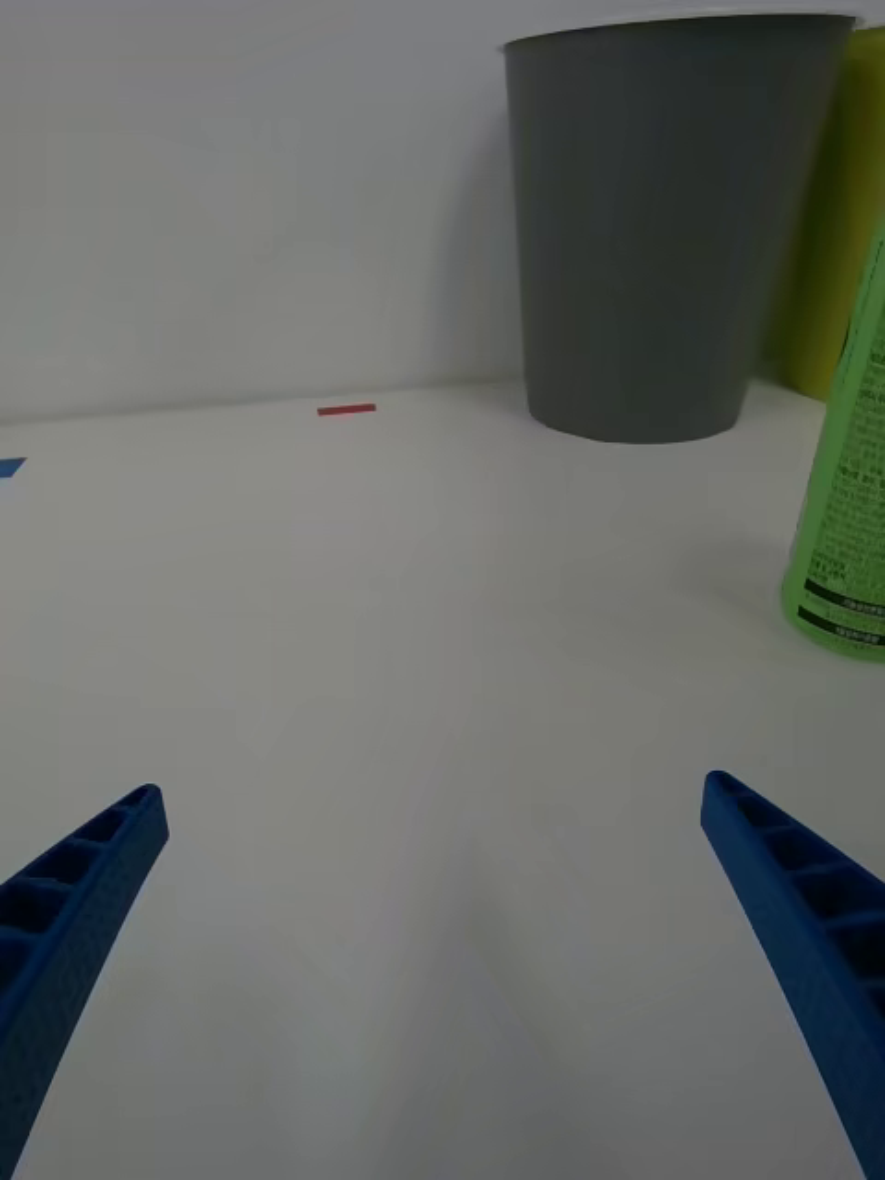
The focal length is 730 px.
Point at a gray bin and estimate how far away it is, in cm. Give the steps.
Pixel: (662, 222)
Edges: (678, 18), (705, 438)
Apparent size = sqrt((705 - 678)^2 + (438 - 18)^2) = 421 px
Physical size ≈ 23.3 cm
Distance from the camera = focal length * physical size / apparent size = 730 * 23.3 / 421 = 40.4 cm
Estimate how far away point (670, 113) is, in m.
0.375
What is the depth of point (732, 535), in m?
0.370
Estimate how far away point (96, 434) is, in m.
0.553
